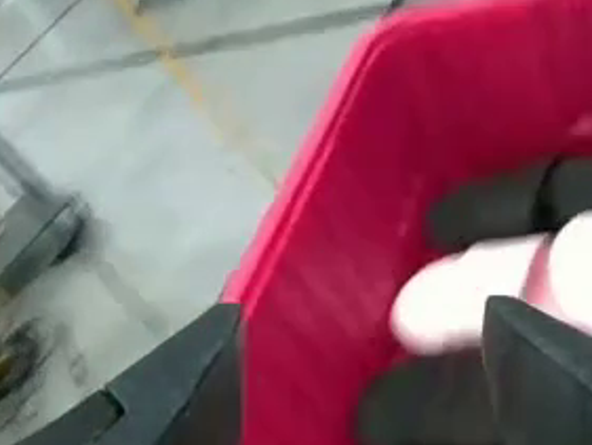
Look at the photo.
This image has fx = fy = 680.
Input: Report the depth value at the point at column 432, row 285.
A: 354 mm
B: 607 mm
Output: B
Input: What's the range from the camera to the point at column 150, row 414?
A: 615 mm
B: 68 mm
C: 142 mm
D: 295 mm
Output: B
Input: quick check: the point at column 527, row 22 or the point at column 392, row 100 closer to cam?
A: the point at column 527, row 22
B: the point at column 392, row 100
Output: A
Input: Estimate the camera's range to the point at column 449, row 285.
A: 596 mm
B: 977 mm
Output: A
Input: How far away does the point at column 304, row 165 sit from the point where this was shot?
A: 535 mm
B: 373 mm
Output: A
